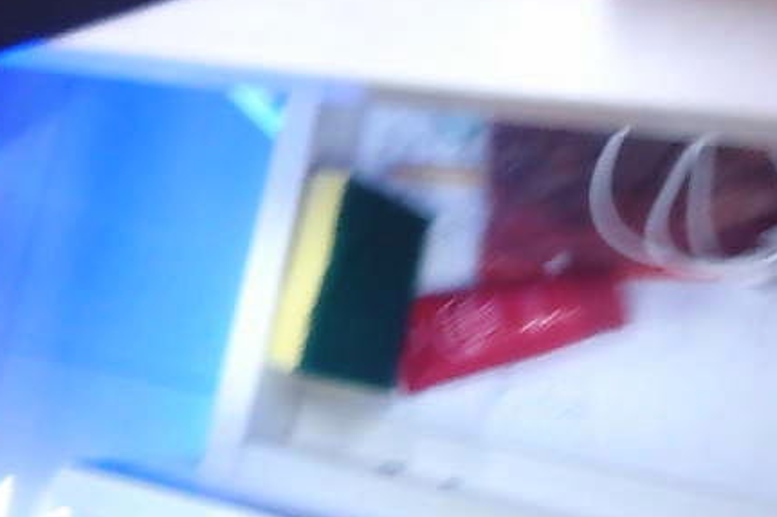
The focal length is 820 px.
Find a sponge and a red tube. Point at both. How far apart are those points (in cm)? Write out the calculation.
Sponge: pixel (339, 330), depth ≈ 40.5 cm
Red tube: pixel (464, 332), depth ≈ 42.6 cm
Offset across the image ≈ 6.4 cm
Depth offset = 42.6 - 40.5 = 2.1 cm
Distance = √(offset across the image² + depth offset²) = √(6.4² + 2.1²) = 6.7 cm
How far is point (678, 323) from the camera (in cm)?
41.8
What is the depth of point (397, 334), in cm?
43.6
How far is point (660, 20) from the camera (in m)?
0.280
